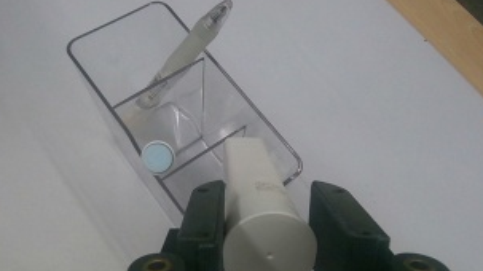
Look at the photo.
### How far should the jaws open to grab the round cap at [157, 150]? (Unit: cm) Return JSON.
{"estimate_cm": 1}

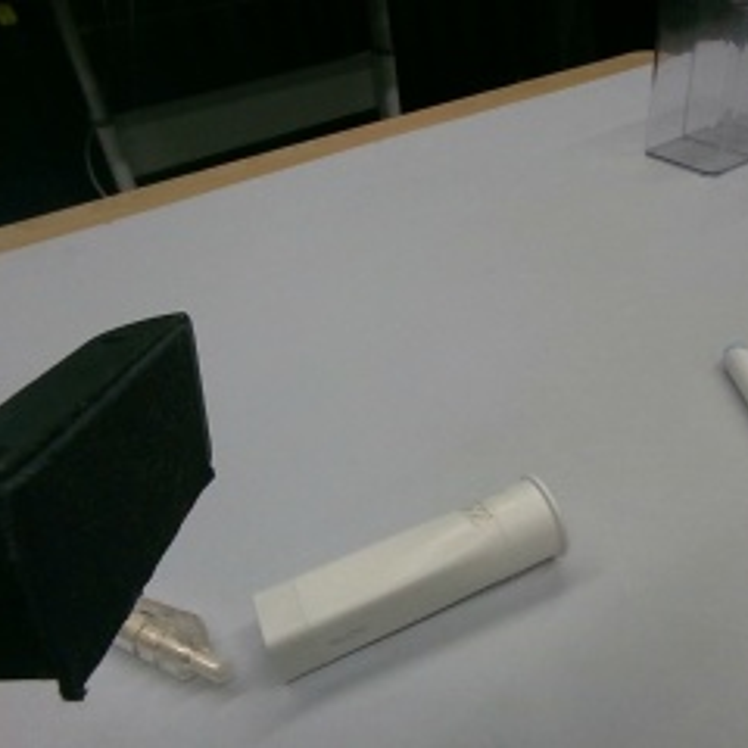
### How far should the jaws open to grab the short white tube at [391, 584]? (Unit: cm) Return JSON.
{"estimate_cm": 2}

